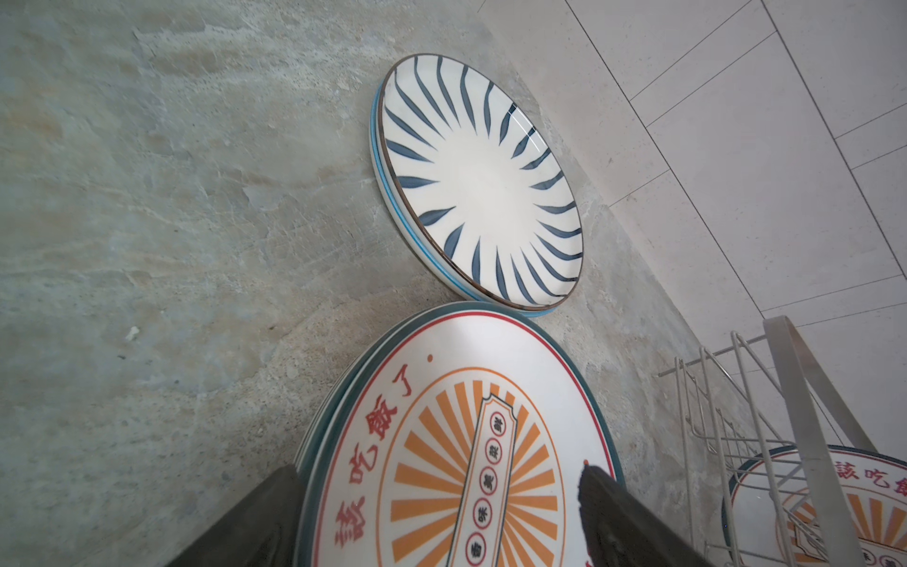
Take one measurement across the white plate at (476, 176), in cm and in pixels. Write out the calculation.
True size ≈ 19.5 cm
Opposite edges: (391, 69), (565, 298)
Size in pixels = sqrt((565 - 391)^2 + (298 - 69)^2) = 288 px
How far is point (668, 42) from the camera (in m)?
0.352
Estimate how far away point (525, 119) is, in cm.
30.0
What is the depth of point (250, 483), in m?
0.123
